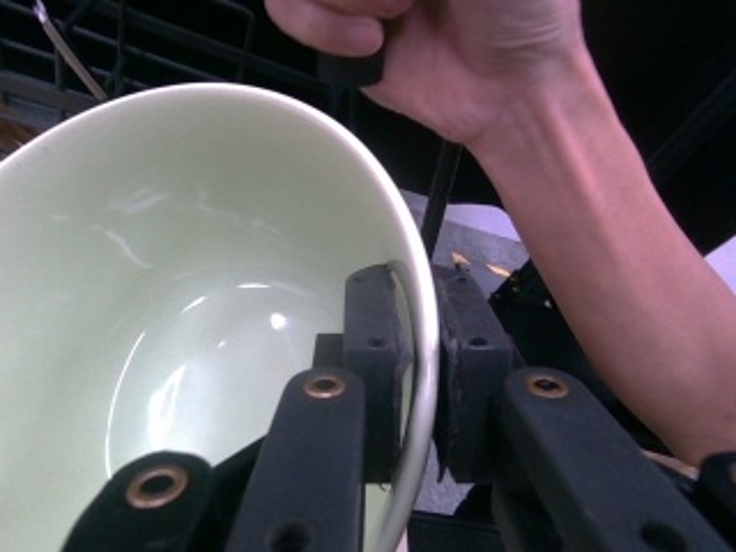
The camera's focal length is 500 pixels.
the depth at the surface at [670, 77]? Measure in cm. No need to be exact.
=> 94 centimeters
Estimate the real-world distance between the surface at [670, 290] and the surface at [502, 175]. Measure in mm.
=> 95 millimeters
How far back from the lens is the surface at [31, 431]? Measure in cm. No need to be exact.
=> 14 centimeters
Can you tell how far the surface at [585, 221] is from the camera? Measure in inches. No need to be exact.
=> 8 inches
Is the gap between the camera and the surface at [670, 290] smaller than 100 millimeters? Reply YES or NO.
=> NO
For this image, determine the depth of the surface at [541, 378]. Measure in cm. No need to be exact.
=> 7 centimeters
